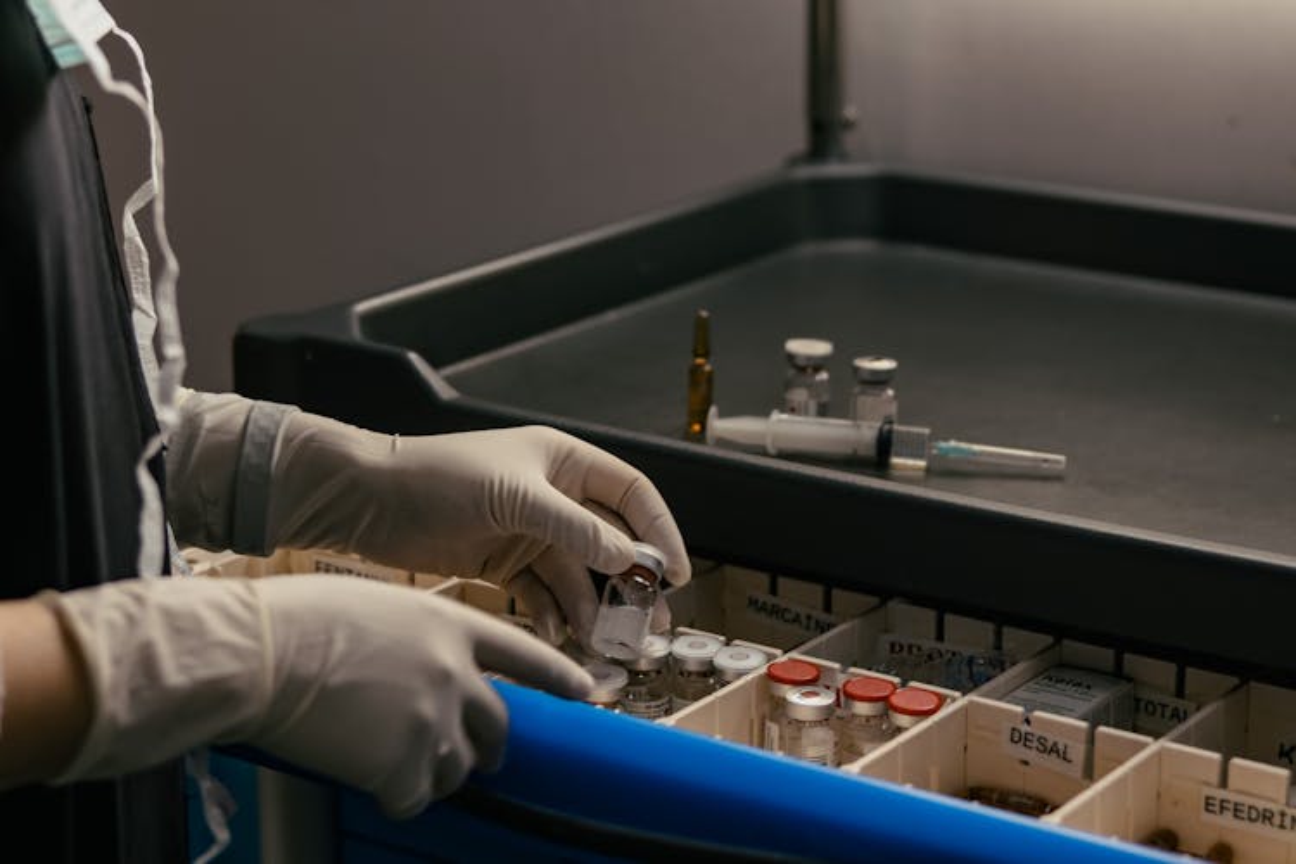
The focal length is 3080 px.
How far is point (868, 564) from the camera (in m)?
1.428
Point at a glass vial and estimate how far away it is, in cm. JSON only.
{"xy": [700, 379], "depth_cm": 158.7}
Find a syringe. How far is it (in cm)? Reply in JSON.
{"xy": [876, 444], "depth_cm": 152.8}
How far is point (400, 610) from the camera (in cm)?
121.9
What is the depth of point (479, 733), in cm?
122.9
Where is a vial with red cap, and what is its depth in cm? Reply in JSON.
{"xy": [780, 692], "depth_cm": 135.0}
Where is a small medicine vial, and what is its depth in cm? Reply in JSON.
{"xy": [629, 605], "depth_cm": 140.6}
